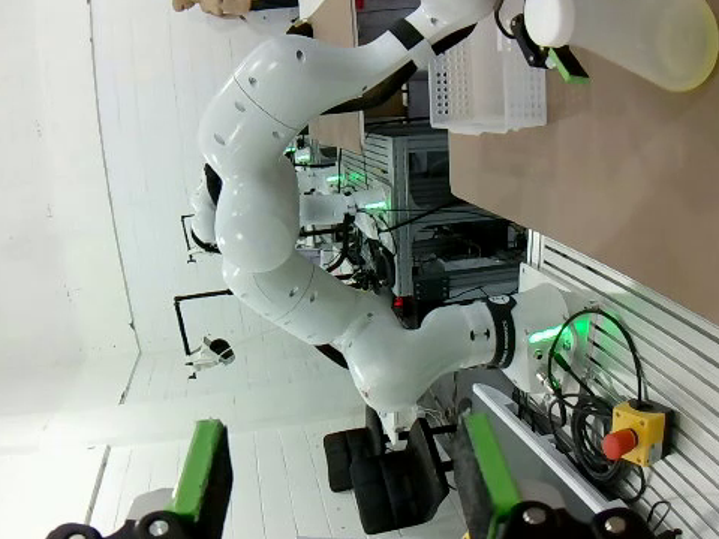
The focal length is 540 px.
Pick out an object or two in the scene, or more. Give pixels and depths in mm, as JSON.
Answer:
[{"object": "flask", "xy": [632, 30], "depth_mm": 367}]

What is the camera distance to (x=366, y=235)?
2018 mm

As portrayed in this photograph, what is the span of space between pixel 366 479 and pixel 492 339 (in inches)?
72.66

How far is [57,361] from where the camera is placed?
4.665 metres

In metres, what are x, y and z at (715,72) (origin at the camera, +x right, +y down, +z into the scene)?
(0.320, -0.178, 0.390)

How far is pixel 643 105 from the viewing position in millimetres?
495

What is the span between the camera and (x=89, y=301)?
4.648 metres

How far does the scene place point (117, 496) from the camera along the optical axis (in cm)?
302.0

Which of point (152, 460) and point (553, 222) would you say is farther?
point (152, 460)

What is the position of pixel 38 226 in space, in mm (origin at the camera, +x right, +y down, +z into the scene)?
(-2917, -419, 4344)

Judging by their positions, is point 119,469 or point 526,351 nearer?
point 526,351

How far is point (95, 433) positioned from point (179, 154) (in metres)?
2.495

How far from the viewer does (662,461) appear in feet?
2.198

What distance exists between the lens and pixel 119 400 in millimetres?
4078

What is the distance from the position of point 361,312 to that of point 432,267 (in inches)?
57.42

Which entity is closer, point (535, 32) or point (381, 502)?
point (535, 32)

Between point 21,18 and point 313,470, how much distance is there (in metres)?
4.498

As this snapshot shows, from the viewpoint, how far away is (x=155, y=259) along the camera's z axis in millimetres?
4751
